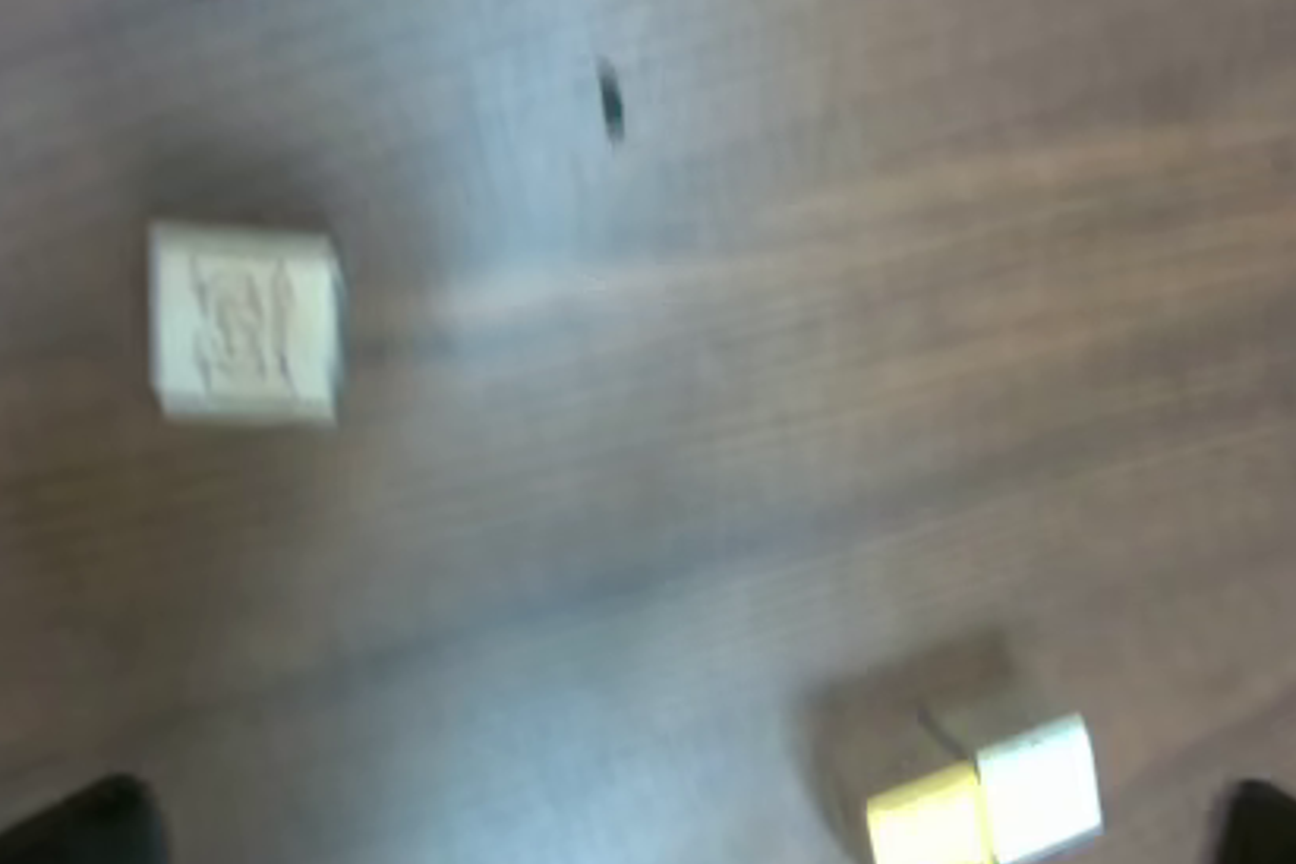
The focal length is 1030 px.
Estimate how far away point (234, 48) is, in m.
0.199
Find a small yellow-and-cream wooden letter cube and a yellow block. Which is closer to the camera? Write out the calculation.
Small yellow-and-cream wooden letter cube: pixel (247, 282), depth ~ 18.1 cm
Yellow block: pixel (928, 818), depth ~ 24.6 cm
Comparison: 18.1 < 24.6
Answer: small yellow-and-cream wooden letter cube
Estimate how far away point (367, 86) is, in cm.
20.6
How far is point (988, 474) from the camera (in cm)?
26.5
